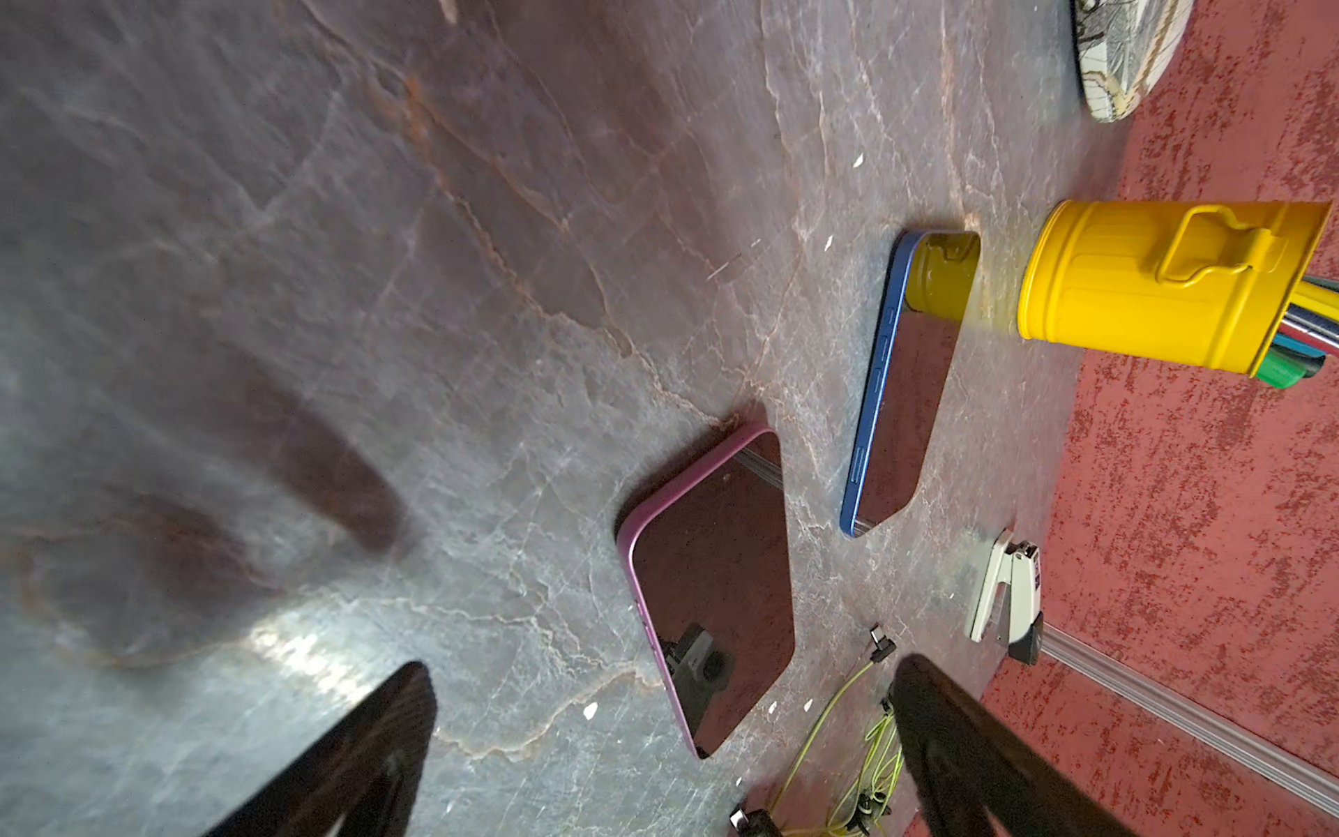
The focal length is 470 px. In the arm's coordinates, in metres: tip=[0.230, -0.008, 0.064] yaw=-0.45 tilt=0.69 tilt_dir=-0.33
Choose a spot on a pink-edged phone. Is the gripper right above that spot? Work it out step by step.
Pink-edged phone: pixel (704, 547)
Spot straight below the gripper: (544, 543)
Gap right in the image ~ 0.054 m
Gap up in the image ~ -0.022 m
Image right, in the arm's axes = (cos(yaw), sin(yaw)) = (cos(-0.45), sin(-0.45)) = (0.900, -0.435)
Image up, in the arm's axes = (-sin(yaw), cos(yaw)) = (0.435, 0.900)
Move = gap right * image right + gap up * image up = 0.054 * (0.900, -0.435) + (-0.022) * (0.435, 0.900) = (0.039, -0.043) m
Target = tip + move = (0.230, -0.008) + (0.039, -0.043) = (0.269, -0.051) m
Length of the move = sqrt(0.039**2 + (-0.043)**2) = 0.058 m
Lined up (within 0.02 m)? 0.058 >= 0.02, so no
